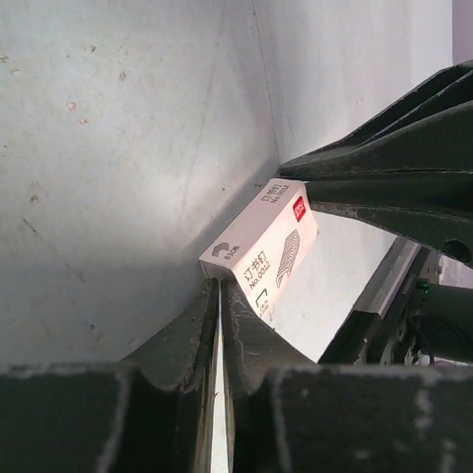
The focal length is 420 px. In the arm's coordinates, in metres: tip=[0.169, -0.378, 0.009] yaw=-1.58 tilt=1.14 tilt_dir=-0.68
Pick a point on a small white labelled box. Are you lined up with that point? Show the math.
Small white labelled box: at (255, 255)
Where the gripper would land if lowered vertically: (217, 288)
Gap right in the image ≈ 0.007 m
Gap up in the image ≈ 0.011 m
Image right, in the arm's axes = (cos(yaw), sin(yaw)) = (cos(-1.58), sin(-1.58)) = (-0.009, -1.000)
Image up, in the arm's axes = (-sin(yaw), cos(yaw)) = (1.000, -0.009)
Move = gap right × image right + gap up × image up = 0.007 × (-0.009, -1.000) + 0.011 × (1.000, -0.009) = (0.011, -0.007) m
Goal = tip + move = (0.169, -0.378) + (0.011, -0.007) = (0.180, -0.385) m
Distance to move = √(0.011² + (-0.007)²) = 0.013 m
Lined up (within 0.02 m)? 0.013 < 0.02, so yes
